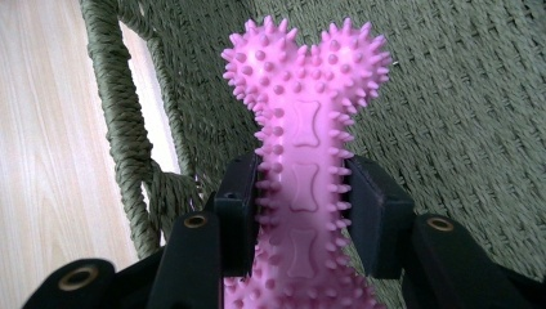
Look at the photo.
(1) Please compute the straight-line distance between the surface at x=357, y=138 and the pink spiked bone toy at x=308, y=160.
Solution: 12.7 centimeters
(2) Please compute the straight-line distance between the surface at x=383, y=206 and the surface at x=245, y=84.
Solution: 5.3 centimeters
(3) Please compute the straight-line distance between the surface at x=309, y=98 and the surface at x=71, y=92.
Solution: 26.6 centimeters
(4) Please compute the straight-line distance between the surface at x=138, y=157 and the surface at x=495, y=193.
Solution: 20.4 centimeters
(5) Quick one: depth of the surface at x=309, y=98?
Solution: 8.1 centimeters
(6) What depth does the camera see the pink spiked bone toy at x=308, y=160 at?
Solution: 7.9 centimeters
